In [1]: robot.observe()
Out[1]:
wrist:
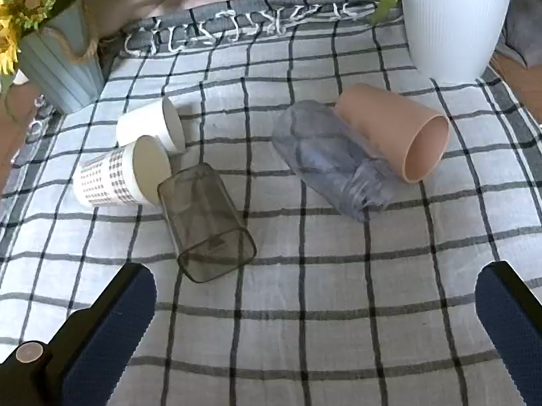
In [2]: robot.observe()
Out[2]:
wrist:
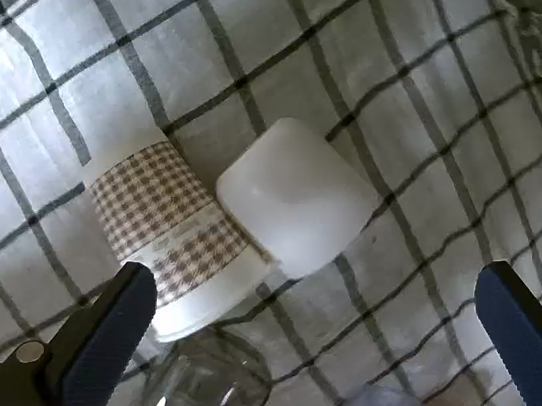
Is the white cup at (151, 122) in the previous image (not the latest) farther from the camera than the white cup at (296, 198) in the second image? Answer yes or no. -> Yes.
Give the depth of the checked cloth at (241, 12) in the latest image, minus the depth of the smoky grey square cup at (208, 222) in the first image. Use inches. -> -3.8in.
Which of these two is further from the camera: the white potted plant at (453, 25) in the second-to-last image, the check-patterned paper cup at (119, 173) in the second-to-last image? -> The white potted plant.
